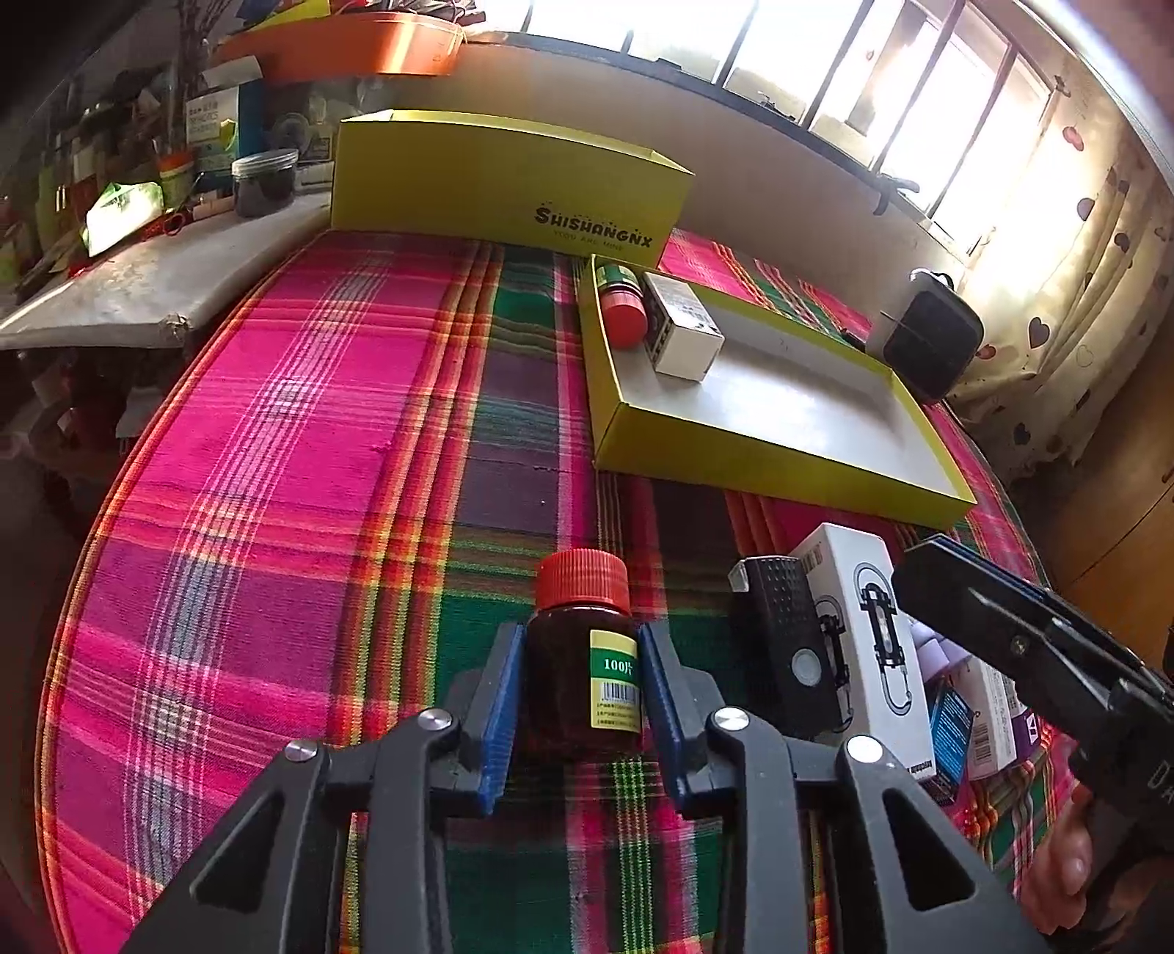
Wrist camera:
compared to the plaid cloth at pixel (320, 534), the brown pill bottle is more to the right in this shot.
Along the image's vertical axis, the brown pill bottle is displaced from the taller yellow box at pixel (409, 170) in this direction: down.
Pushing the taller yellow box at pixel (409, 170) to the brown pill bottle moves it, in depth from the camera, closer
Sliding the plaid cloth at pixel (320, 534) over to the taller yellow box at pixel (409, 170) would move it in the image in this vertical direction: up.
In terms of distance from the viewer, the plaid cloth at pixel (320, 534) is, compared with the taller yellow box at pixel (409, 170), closer.
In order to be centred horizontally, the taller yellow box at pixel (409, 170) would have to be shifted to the right.
